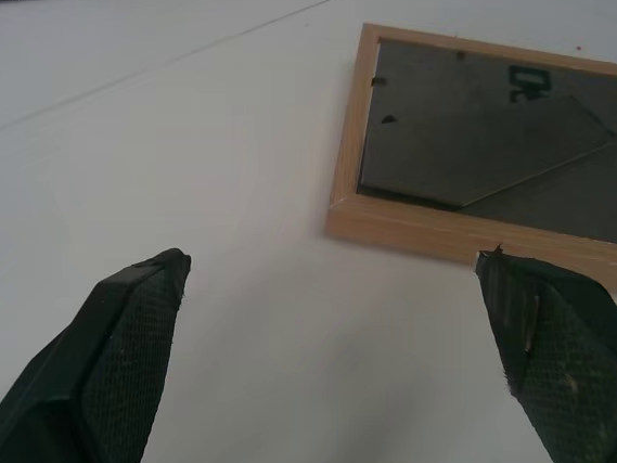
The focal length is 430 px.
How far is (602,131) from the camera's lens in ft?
0.652

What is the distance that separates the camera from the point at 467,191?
0.567 feet

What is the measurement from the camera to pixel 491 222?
0.547ft

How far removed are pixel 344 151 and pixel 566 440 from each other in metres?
0.135

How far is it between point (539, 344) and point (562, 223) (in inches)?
4.42

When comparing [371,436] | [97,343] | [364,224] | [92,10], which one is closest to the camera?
[97,343]

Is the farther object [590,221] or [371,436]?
[590,221]

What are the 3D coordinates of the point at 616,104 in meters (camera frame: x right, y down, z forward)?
(0.150, -0.062, 0.209)

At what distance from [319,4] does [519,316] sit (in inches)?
9.85

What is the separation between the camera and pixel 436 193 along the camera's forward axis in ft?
0.562

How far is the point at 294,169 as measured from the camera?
19.9 cm

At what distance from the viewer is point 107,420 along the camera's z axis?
6.2 centimetres

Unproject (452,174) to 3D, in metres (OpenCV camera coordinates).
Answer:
(0.059, -0.024, 0.177)

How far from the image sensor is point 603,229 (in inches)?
6.70

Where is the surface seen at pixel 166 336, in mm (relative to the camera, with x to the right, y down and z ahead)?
(-30, 22, 89)

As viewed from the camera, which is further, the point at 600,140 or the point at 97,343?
the point at 600,140

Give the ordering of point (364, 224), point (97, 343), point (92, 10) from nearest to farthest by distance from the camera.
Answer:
point (97, 343) → point (364, 224) → point (92, 10)

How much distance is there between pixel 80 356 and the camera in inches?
2.33

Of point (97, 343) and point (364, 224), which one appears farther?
point (364, 224)

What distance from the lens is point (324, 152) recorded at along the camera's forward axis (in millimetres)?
206

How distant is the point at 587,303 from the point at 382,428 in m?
0.077

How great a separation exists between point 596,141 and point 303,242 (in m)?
0.141

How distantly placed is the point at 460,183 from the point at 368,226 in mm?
42
